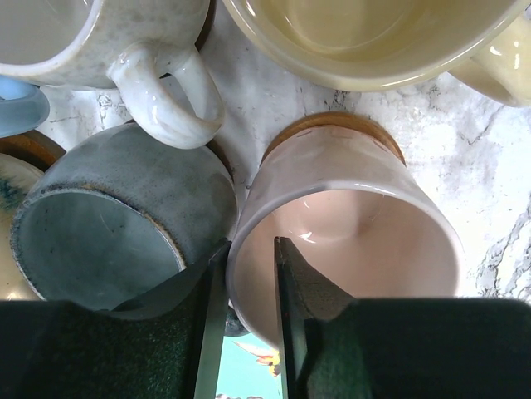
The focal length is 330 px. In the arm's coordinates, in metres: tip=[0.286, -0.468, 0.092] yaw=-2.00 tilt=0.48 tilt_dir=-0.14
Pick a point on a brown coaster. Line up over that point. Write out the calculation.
Brown coaster: at (343, 120)
Where the gripper would land: (252, 244)
Error right in the image ≈ 0.041 m
Error up in the image ≈ 0.046 m
Image right, in the arm's axes = (cos(yaw), sin(yaw)) = (cos(-2.00), sin(-2.00)) = (-0.416, -0.909)
Image up, in the arm's axes = (-sin(yaw), cos(yaw)) = (0.909, -0.416)
Move = error right × image right + error up × image up = 0.041 × (-0.416, -0.909) + 0.046 × (0.909, -0.416) = (0.025, -0.056) m
Goal = tip + move = (0.286, -0.468) + (0.025, -0.056) = (0.311, -0.524) m
Distance to move = √(0.025² + (-0.056)²) = 0.061 m
Already lined up (within 0.02 m)? 0.061 ≥ 0.02, so no
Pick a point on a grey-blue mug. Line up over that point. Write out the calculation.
Grey-blue mug: at (25, 107)
Where the gripper would land: (252, 244)
Error right in the image ≈ -0.116 m
Error up in the image ≈ 0.056 m
Image right, in the arm's axes = (cos(yaw), sin(yaw)) = (cos(-2.00), sin(-2.00)) = (-0.416, -0.909)
Image up, in the arm's axes = (-sin(yaw), cos(yaw)) = (0.909, -0.416)
Move = error right × image right + error up × image up = -0.116 × (-0.416, -0.909) + 0.056 × (0.909, -0.416) = (0.099, 0.082) m
Goal = tip + move = (0.286, -0.468) + (0.099, 0.082) = (0.385, -0.386) m
Distance to move = √(0.099² + 0.082²) = 0.129 m
Already lined up (within 0.02 m)? 0.129 ≥ 0.02, so no
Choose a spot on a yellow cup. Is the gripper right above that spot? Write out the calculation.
Yellow cup: at (345, 45)
Where the gripper would land: (252, 244)
Error right in the image ≈ 0.039 m
Error up in the image ≈ 0.084 m
Image right, in the arm's axes = (cos(yaw), sin(yaw)) = (cos(-2.00), sin(-2.00)) = (-0.416, -0.909)
Image up, in the arm's axes = (-sin(yaw), cos(yaw)) = (0.909, -0.416)
Move = error right × image right + error up × image up = 0.039 × (-0.416, -0.909) + 0.084 × (0.909, -0.416) = (0.060, -0.070) m
Goal = tip + move = (0.286, -0.468) + (0.060, -0.070) = (0.346, -0.538) m
Distance to move = √(0.060² + (-0.070)²) = 0.092 m
Lined up (within 0.02 m)? 0.092 ≥ 0.02, so no
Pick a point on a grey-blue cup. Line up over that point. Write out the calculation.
Grey-blue cup: at (126, 189)
Where the gripper would land: (252, 244)
Error right in the image ≈ -0.044 m
Error up in the image ≈ 0.033 m
Image right, in the arm's axes = (cos(yaw), sin(yaw)) = (cos(-2.00), sin(-2.00)) = (-0.416, -0.909)
Image up, in the arm's axes = (-sin(yaw), cos(yaw)) = (0.909, -0.416)
Move = error right × image right + error up × image up = -0.044 × (-0.416, -0.909) + 0.033 × (0.909, -0.416) = (0.048, 0.026) m
Goal = tip + move = (0.286, -0.468) + (0.048, 0.026) = (0.334, -0.442) m
Distance to move = √(0.048² + 0.026²) = 0.055 m
Already lined up (within 0.02 m)? 0.055 ≥ 0.02, so no
